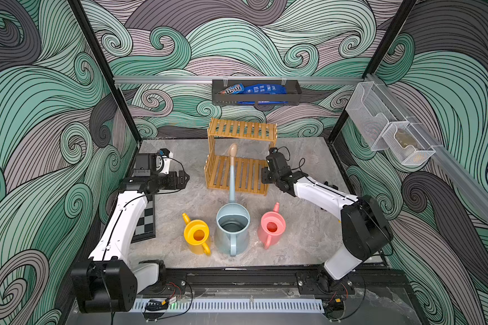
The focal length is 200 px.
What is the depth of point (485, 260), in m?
0.533
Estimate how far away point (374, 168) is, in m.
0.926
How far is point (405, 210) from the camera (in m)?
0.774
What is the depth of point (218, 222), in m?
0.692
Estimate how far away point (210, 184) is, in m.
1.006
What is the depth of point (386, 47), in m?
0.843
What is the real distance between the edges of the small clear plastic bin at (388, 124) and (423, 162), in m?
0.157
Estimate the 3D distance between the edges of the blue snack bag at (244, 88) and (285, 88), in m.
0.198
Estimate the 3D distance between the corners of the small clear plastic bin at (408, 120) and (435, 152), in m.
0.141
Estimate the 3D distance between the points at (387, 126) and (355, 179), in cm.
40.7
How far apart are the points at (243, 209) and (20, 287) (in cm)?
66.7
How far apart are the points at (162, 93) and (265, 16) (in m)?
0.591
